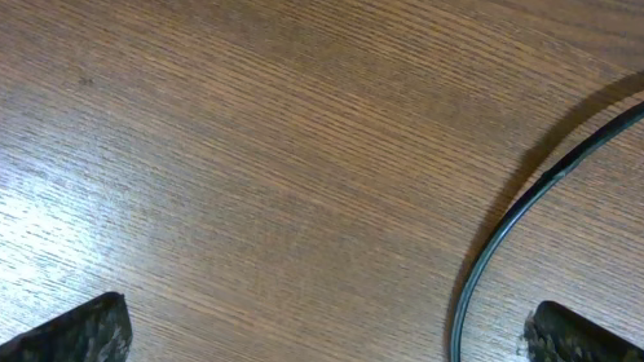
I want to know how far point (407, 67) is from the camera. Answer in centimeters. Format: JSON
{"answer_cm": 17.9}

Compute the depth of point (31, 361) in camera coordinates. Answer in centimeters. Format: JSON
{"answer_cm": 6.6}

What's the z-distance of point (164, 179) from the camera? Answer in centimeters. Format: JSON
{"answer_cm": 20.1}

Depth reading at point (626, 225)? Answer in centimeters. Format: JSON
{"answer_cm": 17.7}

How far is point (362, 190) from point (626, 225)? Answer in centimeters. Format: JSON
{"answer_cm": 11.6}

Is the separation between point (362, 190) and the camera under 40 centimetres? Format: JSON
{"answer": true}

